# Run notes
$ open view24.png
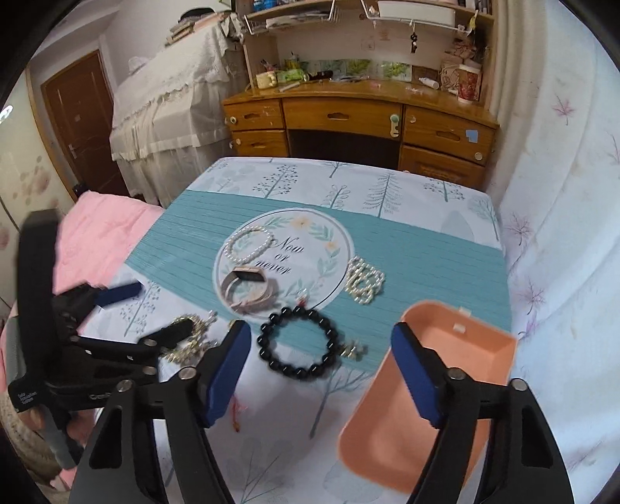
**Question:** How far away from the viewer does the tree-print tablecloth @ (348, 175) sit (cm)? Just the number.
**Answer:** 44.3

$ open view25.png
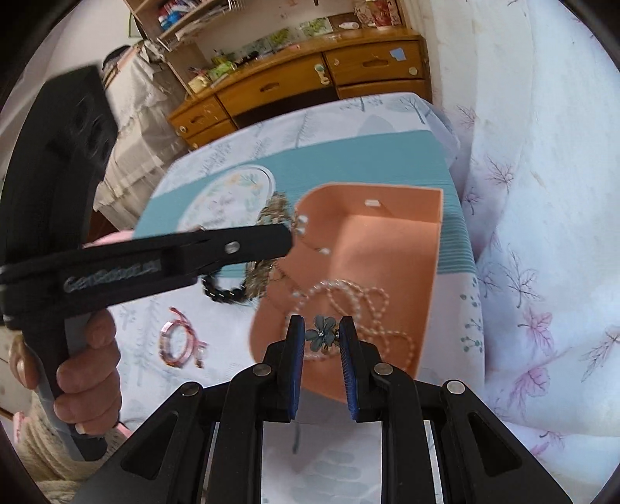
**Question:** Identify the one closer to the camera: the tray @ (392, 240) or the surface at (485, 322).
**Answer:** tray @ (392, 240)

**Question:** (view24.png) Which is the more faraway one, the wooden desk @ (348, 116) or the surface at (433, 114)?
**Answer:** wooden desk @ (348, 116)

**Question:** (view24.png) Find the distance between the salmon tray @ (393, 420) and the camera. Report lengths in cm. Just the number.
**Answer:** 18.9

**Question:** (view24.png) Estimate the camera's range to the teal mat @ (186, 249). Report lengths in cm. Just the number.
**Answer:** 36.3

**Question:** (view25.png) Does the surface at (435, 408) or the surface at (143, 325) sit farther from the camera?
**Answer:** surface at (143, 325)

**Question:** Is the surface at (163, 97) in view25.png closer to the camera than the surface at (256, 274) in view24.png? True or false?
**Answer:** False.

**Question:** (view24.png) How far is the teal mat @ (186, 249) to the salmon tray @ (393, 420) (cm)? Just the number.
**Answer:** 39.4

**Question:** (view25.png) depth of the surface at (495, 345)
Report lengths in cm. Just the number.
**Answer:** 34.6

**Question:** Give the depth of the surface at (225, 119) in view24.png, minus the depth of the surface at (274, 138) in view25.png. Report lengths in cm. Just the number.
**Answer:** 63.3

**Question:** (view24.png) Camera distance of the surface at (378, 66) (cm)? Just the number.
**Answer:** 92.3

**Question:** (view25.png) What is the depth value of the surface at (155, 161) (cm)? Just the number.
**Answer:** 99.3

